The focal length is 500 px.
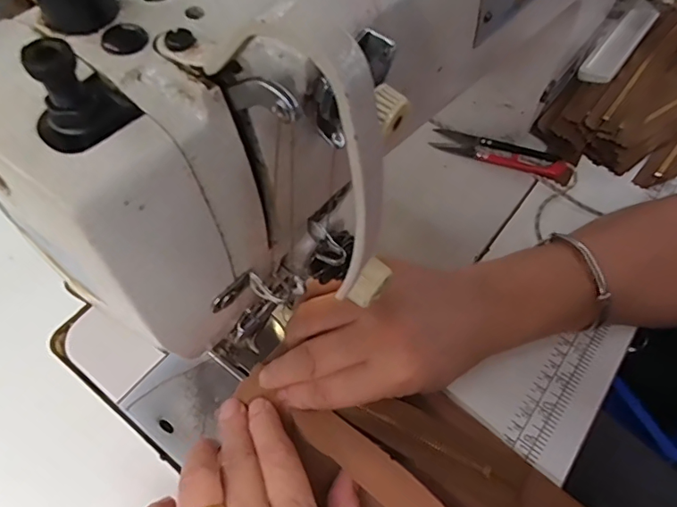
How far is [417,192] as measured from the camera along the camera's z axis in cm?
39.1

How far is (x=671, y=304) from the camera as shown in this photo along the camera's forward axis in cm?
30.3

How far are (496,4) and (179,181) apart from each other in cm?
15.2

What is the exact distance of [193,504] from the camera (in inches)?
8.86

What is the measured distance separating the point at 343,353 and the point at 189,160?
158mm

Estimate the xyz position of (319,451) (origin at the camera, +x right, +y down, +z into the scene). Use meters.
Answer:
(-0.011, 0.108, 0.273)

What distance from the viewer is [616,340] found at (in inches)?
13.04

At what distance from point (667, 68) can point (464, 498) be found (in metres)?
0.426

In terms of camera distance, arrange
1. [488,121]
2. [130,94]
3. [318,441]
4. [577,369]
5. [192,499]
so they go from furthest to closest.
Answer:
[488,121], [577,369], [318,441], [192,499], [130,94]

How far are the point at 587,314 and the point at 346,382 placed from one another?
155 millimetres

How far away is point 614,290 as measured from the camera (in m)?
0.293

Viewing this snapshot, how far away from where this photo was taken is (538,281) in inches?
11.37

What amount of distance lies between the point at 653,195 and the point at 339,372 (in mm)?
310

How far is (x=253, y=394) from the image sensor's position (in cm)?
29.8

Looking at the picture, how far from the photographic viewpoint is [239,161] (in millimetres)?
134

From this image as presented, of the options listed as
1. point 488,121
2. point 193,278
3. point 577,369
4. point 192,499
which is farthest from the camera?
point 488,121

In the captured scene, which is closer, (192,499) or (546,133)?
(192,499)

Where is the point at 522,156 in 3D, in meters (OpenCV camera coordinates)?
(0.148, -0.078, 0.402)

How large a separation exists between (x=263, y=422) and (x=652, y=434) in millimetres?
678

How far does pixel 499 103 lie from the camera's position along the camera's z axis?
1.259ft

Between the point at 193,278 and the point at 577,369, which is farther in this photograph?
the point at 577,369

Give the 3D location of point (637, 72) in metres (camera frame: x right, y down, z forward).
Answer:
(0.270, -0.164, 0.451)
